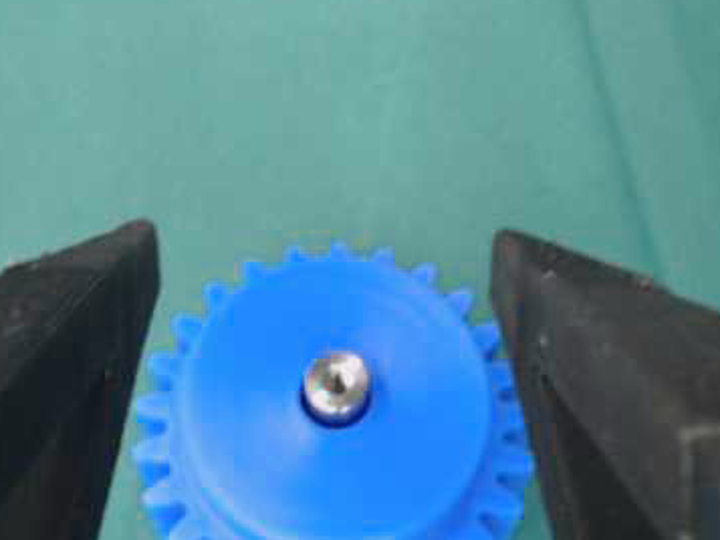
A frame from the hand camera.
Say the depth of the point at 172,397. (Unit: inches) 10.2 inches.
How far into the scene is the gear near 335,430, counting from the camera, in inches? 9.7 inches.
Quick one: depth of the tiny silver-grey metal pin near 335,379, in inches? 9.8 inches.
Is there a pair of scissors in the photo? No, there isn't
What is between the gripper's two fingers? A blue gear
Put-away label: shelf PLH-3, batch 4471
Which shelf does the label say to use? The label says to use shelf PLH-3.
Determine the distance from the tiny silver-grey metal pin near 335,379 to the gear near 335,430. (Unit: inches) 0.4 inches.
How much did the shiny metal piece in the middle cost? I can't tell its price from the photo.
